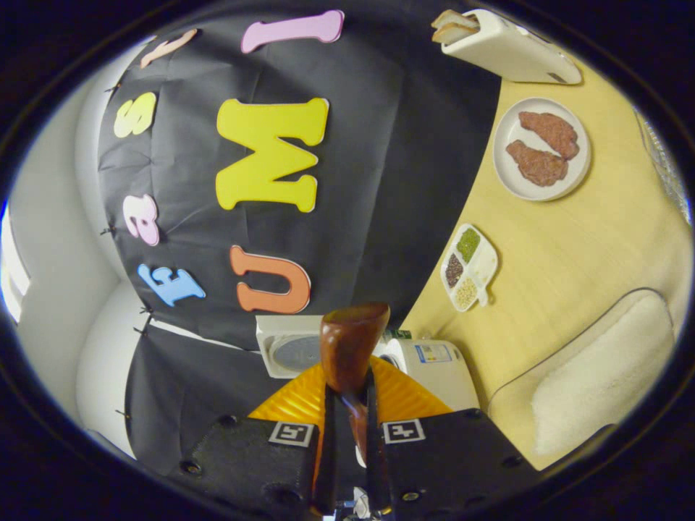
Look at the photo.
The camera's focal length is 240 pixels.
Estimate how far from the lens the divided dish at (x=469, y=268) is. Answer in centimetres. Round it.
43 cm
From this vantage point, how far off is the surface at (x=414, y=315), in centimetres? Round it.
70 cm
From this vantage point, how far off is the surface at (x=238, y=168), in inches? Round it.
21 in
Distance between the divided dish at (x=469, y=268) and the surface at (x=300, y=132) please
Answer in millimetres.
531 mm
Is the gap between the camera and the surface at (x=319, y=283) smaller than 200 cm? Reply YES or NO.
YES
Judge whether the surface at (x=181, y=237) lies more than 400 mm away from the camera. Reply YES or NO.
YES
